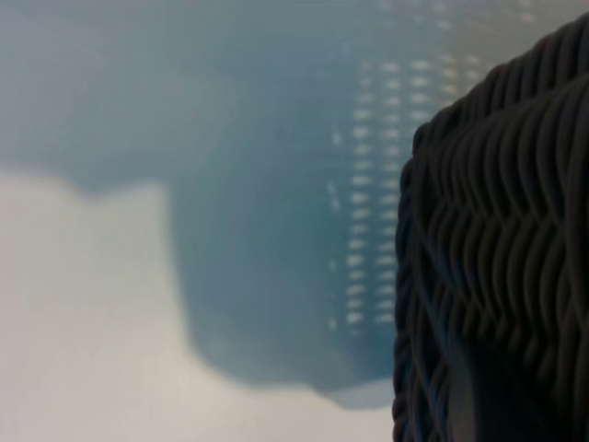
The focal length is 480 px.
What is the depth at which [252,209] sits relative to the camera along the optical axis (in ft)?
0.479

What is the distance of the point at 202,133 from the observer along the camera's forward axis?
139 mm

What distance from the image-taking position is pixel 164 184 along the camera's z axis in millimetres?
140

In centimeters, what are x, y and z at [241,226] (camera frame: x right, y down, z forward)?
(-1.8, 0.6, 14.6)

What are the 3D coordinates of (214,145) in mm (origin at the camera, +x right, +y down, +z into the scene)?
(-25, -19, 140)

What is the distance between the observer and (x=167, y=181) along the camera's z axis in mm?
140

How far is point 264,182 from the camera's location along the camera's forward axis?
145mm

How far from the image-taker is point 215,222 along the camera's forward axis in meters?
0.145

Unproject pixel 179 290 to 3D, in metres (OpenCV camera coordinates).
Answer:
(-0.037, 0.025, 0.147)

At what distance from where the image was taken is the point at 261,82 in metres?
0.139

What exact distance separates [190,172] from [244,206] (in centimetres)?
1.9

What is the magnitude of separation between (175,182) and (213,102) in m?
0.026

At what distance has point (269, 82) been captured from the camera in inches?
5.50

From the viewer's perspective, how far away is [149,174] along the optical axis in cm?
13.8
